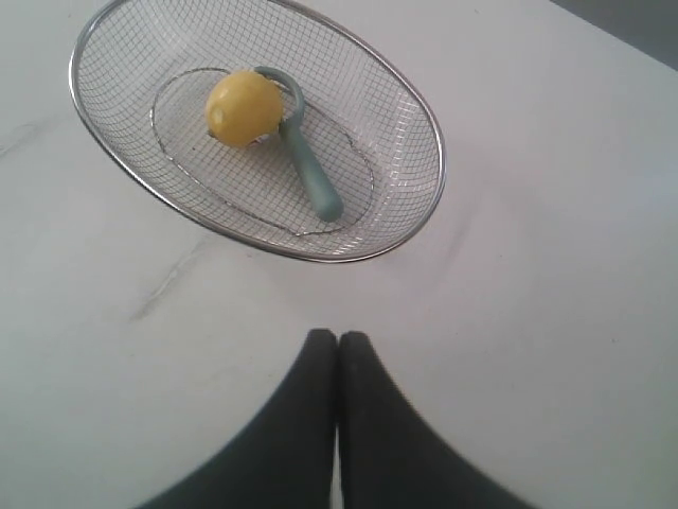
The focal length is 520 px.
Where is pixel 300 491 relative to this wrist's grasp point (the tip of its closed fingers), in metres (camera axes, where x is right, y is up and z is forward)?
(-0.004, 0.002, -0.059)

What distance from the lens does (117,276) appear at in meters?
0.409

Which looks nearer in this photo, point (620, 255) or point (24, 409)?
point (24, 409)

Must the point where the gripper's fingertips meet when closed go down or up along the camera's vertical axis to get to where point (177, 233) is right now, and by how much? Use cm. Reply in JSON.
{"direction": "up", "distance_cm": 3.0}

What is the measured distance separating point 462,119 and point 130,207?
1.051ft

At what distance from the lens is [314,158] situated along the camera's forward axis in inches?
17.87

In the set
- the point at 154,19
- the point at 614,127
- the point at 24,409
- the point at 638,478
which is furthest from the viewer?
the point at 614,127

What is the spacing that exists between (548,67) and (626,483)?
40.2 centimetres

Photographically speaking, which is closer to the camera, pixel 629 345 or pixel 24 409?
pixel 24 409

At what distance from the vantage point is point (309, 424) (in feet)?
0.257

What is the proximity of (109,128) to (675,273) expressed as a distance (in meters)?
0.511

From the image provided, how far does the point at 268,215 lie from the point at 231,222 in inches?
1.41

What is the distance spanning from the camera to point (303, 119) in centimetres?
48.9

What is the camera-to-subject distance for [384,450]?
0.072 metres

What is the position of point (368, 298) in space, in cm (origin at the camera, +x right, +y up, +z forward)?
(2.5, -5.5, 43.4)

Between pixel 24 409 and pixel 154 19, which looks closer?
pixel 24 409

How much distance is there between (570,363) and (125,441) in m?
0.350

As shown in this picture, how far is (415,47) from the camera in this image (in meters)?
0.547

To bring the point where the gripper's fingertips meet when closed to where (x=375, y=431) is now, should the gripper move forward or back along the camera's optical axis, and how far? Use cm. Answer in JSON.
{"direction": "back", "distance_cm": 4.3}

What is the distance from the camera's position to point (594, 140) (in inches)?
21.03

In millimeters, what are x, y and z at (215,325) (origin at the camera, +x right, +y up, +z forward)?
(-95, -72, 406)

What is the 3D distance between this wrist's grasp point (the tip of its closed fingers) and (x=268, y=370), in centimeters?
29.3

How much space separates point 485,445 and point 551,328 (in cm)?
11.6

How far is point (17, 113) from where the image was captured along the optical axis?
17.73 inches

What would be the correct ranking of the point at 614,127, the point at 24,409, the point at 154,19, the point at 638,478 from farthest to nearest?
the point at 614,127 → the point at 154,19 → the point at 638,478 → the point at 24,409

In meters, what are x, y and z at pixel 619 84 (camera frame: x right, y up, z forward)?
(0.304, 0.159, 0.569)

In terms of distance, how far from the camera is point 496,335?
0.438 metres
